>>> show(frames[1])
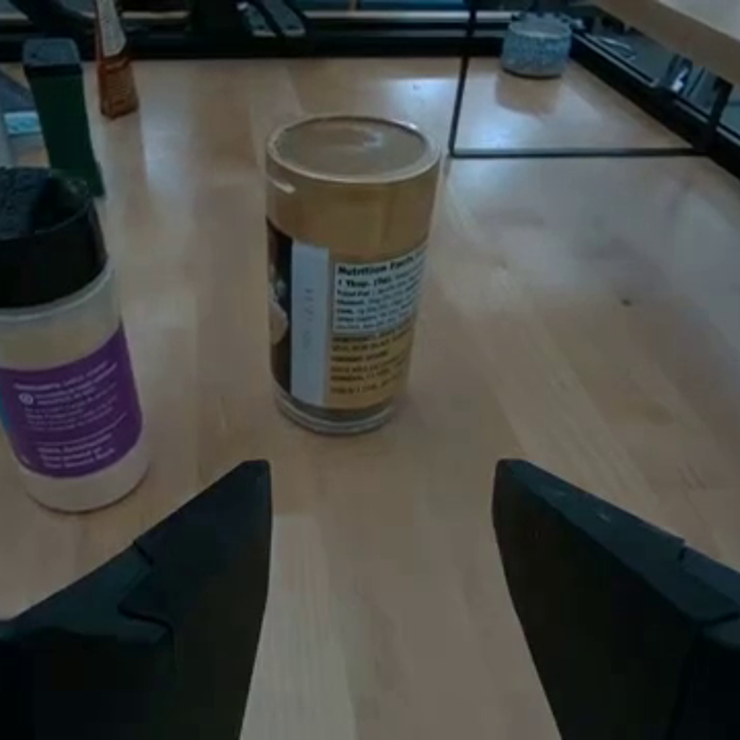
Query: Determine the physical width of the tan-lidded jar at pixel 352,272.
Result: 5.5 cm or so.
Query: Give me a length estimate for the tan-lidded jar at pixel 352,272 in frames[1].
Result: Best guess, 12.1 cm.
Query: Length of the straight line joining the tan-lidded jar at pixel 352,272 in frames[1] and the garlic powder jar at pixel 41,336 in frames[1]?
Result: They're about 9.9 cm apart.
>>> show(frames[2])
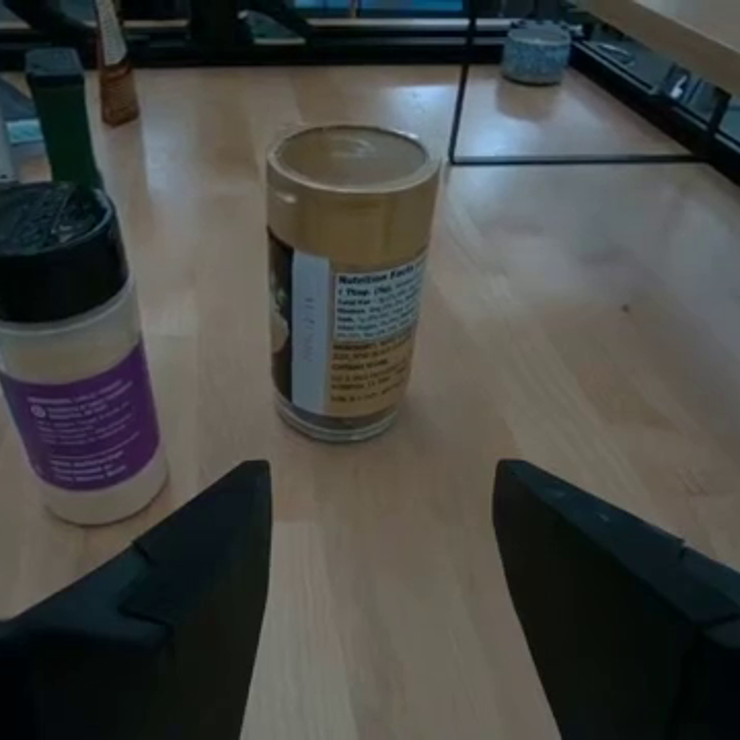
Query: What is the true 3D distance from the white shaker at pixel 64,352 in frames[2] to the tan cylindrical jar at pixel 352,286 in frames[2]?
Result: It comes to 9.5 cm.
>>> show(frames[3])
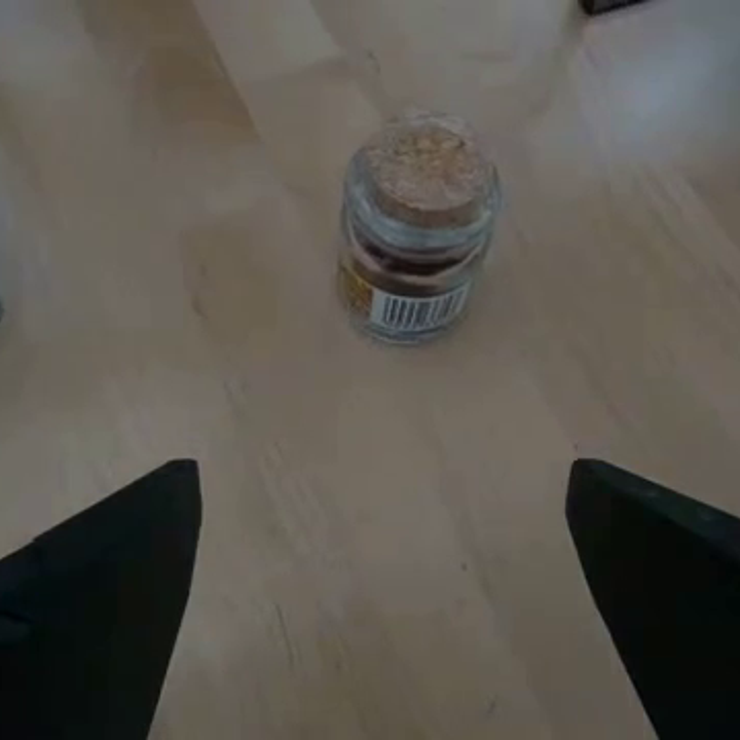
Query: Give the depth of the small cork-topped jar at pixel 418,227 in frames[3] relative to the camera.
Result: It's about 15.8 cm away.
